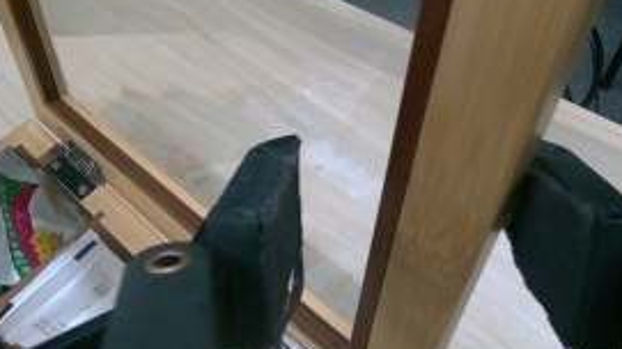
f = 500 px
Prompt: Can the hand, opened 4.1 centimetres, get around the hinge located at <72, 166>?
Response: yes

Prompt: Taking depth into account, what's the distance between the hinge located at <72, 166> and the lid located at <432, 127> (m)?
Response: roughly 0.211 metres

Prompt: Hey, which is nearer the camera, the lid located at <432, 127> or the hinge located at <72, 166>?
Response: the lid

